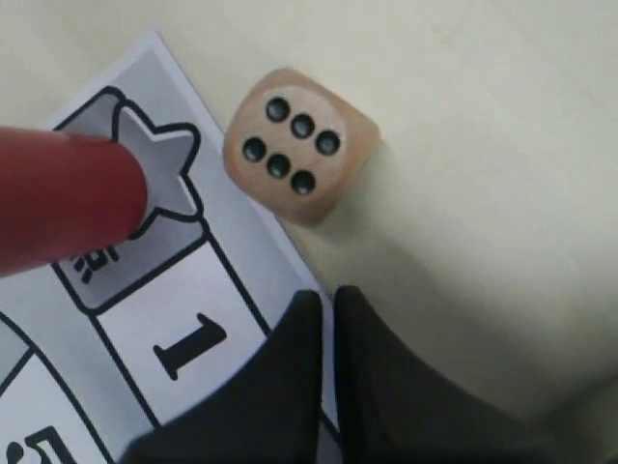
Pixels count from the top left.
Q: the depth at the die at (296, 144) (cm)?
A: About 10 centimeters
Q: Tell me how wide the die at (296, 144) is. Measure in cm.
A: About 3 centimeters
